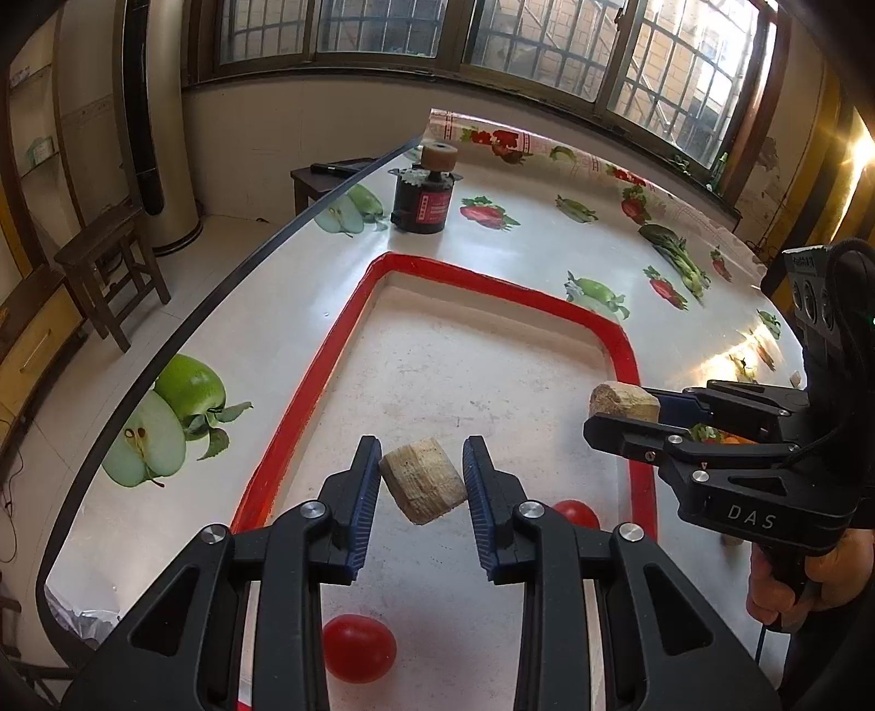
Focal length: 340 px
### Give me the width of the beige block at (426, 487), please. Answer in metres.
0.022 m

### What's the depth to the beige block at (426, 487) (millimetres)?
102 mm

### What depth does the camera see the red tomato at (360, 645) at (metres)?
0.094 m

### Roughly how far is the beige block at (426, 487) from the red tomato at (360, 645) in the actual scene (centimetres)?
7.5 cm

